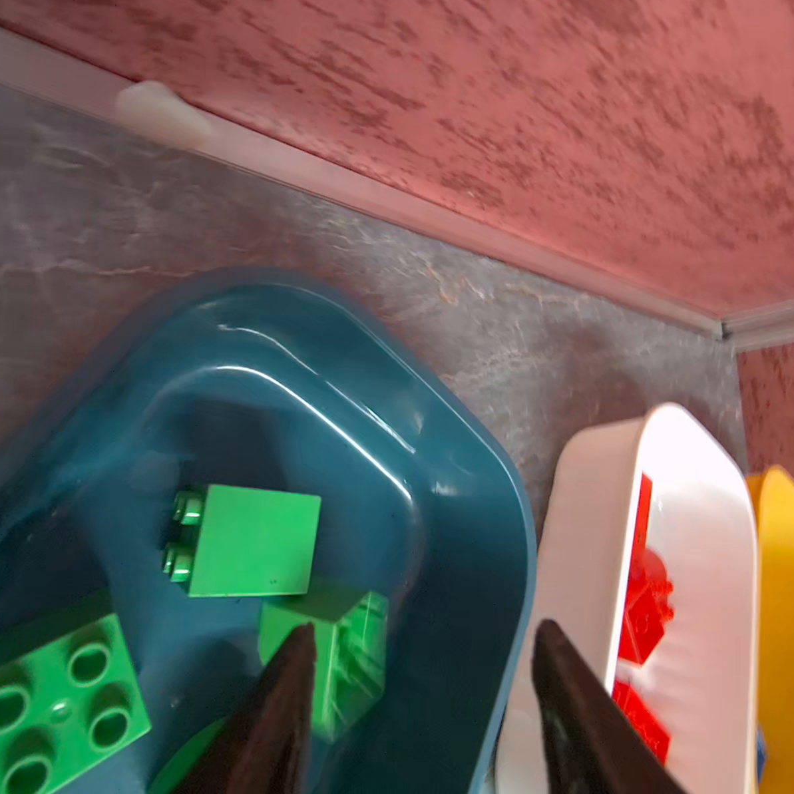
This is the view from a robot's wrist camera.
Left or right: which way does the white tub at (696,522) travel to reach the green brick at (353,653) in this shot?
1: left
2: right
1: left
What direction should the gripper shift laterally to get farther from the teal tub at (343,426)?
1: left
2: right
2: right
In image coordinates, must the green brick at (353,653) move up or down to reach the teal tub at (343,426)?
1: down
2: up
2: up
